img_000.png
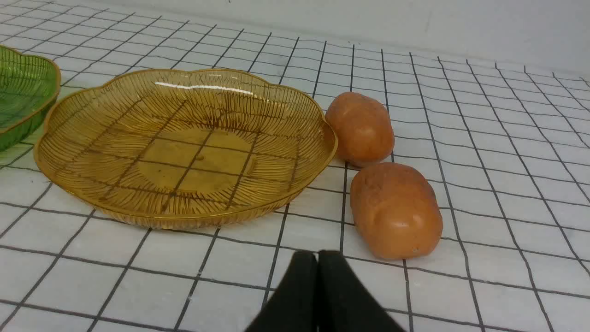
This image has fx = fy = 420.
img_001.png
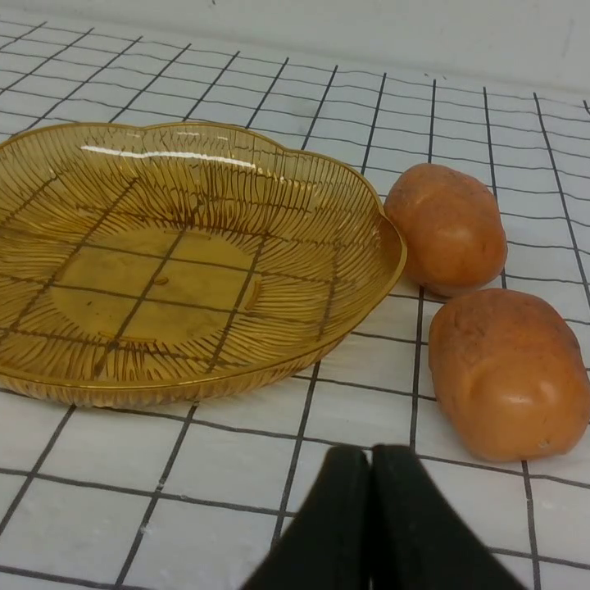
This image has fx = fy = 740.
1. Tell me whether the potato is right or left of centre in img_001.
right
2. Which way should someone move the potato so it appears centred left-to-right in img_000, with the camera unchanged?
left
